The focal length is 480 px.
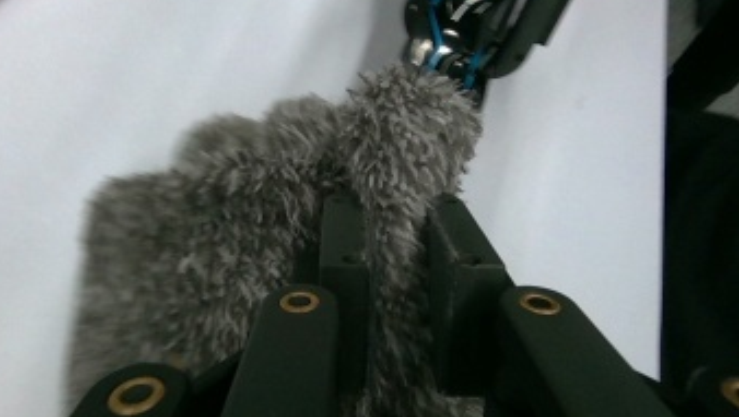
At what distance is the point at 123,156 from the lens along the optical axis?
0.187 metres

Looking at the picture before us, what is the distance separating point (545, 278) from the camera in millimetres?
196

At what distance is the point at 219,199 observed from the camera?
98mm

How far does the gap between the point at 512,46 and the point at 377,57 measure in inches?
2.58

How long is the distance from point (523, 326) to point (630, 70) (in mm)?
218

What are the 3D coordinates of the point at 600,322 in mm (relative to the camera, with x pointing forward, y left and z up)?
(193, -91, -45)

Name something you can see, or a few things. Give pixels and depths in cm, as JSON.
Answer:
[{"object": "toy car", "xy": [479, 7], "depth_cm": 17.0}]

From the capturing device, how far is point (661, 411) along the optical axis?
0.164 ft

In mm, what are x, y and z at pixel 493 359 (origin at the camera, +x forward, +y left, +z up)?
(74, -19, -23)

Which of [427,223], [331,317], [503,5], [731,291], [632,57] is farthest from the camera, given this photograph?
[731,291]

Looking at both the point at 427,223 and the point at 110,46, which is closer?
the point at 427,223

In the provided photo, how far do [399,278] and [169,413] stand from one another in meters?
0.044

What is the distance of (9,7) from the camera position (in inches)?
7.85

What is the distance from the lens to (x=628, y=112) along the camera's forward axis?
22.7 centimetres

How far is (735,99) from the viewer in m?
1.079

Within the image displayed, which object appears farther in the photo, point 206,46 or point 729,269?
point 729,269

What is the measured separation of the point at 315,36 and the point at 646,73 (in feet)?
0.531

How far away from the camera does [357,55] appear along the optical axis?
21.7cm
